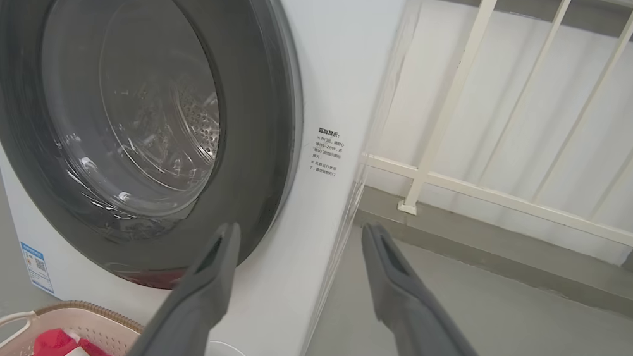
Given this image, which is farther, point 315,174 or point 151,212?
point 151,212

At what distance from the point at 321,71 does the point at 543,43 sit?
3.442ft

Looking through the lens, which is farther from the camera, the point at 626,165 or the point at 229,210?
the point at 626,165

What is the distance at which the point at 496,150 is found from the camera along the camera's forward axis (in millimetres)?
1139

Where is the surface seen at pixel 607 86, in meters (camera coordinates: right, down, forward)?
(0.921, -0.290, 1.050)

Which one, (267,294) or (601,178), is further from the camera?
(601,178)

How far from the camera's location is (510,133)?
115.6 cm

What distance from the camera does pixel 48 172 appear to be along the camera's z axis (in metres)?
0.417

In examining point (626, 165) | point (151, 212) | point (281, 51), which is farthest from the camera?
point (626, 165)

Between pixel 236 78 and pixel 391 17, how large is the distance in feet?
0.469

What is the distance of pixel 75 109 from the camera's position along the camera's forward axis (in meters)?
0.432

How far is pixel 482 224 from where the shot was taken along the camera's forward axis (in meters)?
1.279

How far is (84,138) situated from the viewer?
1.453 feet

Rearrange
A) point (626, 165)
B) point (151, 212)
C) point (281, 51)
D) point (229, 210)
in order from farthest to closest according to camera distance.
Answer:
1. point (626, 165)
2. point (151, 212)
3. point (229, 210)
4. point (281, 51)

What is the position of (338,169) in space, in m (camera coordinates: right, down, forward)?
(0.021, -0.008, 0.322)

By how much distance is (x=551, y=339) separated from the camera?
0.843m

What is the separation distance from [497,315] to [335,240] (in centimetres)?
79.8

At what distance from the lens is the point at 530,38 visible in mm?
1069

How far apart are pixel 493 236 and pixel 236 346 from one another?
1096mm

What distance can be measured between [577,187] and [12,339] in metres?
1.561

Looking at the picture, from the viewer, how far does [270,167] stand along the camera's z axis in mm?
299

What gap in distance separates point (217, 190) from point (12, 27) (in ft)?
1.092

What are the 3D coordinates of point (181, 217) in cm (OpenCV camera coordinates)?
(-18.5, 5.4, 40.9)
